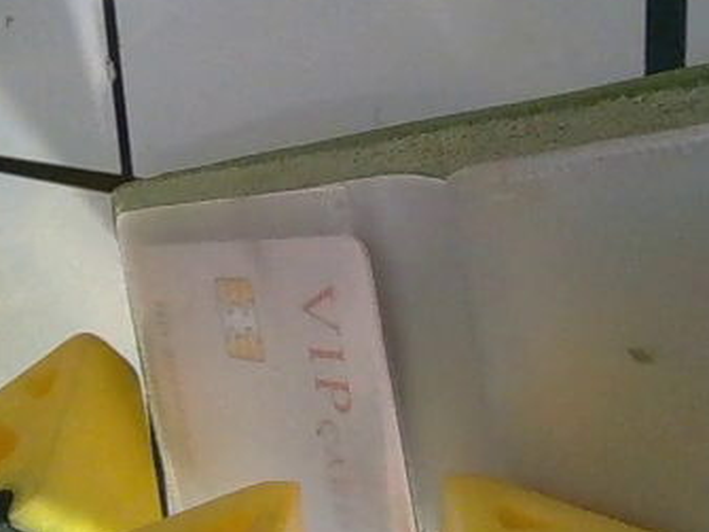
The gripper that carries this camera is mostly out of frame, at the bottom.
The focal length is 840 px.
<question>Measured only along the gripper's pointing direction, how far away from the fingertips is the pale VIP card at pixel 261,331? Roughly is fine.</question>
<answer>1 inch</answer>
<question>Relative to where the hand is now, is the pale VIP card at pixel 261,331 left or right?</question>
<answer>left</answer>
